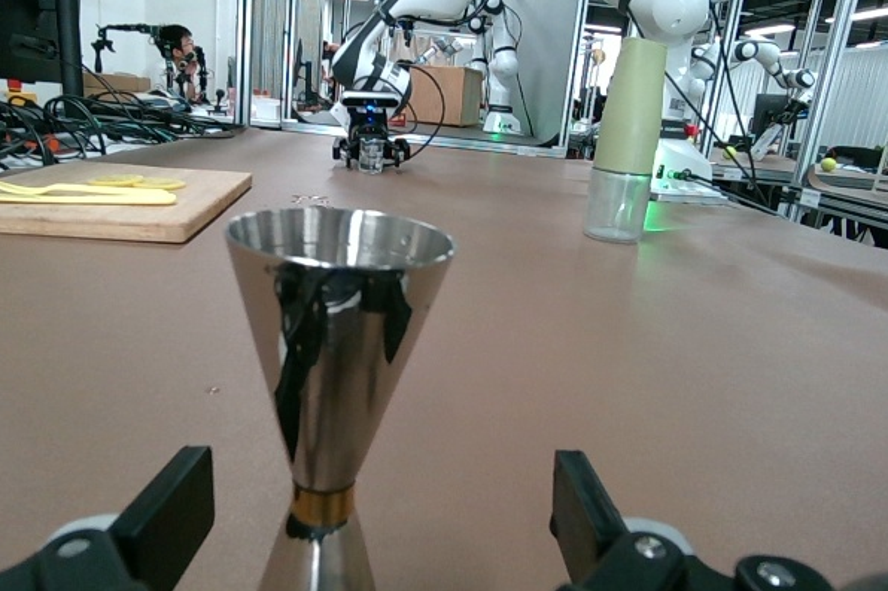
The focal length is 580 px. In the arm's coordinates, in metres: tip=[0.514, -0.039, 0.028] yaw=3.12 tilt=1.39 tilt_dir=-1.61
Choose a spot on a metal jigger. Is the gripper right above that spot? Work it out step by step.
Metal jigger: at (335, 371)
Where the gripper would land: (377, 578)
Gap right in the image ≈ -0.009 m
Gap up in the image ≈ -0.044 m, ignoring height (the point only appears above the landing spot because of the viewpoint)
Image right, in the arm's axes = (cos(yaw), sin(yaw)) = (cos(3.12), sin(3.12)) = (-1.000, 0.022)
Image up, in the arm's axes = (-sin(yaw), cos(yaw)) = (-0.022, -1.000)
Move = gap right × image right + gap up × image up = -0.009 × (-1.000, 0.022) + (-0.044) × (-0.022, -1.000) = (0.010, 0.044) m
Goal = tip + move = (0.514, -0.039) + (0.010, 0.044) = (0.524, 0.005) m
Distance to move = √(0.010² + 0.044²) = 0.045 m
Lined up (within 0.02 m)? 0.045 ≥ 0.02, so no
